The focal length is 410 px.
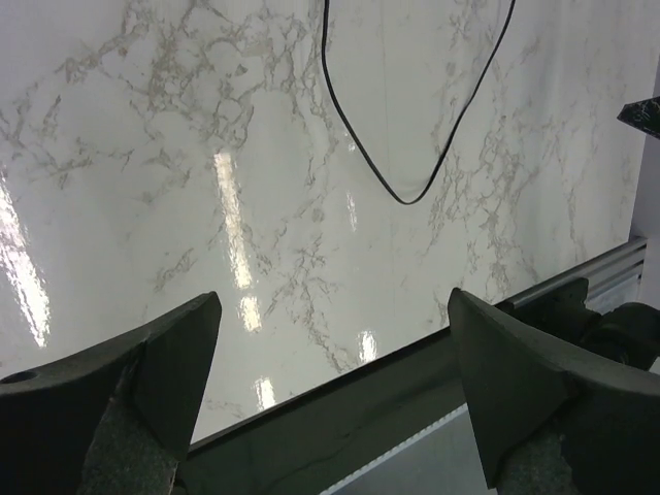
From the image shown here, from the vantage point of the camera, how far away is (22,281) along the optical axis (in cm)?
24.5

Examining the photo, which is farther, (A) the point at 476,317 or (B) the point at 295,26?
(B) the point at 295,26

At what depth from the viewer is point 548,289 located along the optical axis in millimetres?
572

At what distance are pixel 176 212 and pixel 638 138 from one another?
2.254 feet

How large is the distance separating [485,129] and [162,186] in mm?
330

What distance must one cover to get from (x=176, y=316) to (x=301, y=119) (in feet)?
0.774

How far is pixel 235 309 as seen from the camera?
12.84 inches

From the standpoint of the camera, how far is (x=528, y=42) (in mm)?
433

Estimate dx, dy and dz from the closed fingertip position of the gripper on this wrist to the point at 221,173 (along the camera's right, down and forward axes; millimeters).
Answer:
(-82, -74, 144)

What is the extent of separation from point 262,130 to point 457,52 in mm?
214

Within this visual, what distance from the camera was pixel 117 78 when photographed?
0.807 feet

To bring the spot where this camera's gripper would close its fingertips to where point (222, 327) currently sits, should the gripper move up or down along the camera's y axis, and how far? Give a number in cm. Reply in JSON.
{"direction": "down", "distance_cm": 4.4}

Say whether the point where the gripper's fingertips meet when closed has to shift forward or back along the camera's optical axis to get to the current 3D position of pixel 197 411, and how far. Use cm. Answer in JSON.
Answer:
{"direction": "back", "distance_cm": 2.2}

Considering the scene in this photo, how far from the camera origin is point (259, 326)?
13.47 inches

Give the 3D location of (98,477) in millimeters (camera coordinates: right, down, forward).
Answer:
(-45, 44, 76)

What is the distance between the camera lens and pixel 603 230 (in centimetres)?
63.1

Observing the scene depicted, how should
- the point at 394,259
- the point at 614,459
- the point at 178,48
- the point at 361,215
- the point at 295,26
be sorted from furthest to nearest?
the point at 394,259 → the point at 361,215 → the point at 295,26 → the point at 178,48 → the point at 614,459

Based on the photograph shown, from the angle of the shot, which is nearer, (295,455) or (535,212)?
(295,455)

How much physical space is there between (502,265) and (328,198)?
0.278 meters

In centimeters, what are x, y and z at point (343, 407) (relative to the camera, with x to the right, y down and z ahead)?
(0.8, 16.3, 41.4)

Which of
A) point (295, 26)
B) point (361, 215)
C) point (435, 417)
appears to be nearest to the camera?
point (295, 26)

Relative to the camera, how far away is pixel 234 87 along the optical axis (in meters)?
0.284

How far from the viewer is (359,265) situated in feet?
1.260

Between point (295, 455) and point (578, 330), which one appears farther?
point (578, 330)

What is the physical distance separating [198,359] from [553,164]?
522mm

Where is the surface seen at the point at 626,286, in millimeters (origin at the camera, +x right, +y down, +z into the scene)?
(523, 66, 720)

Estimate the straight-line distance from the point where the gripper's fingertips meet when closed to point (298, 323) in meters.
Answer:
0.221
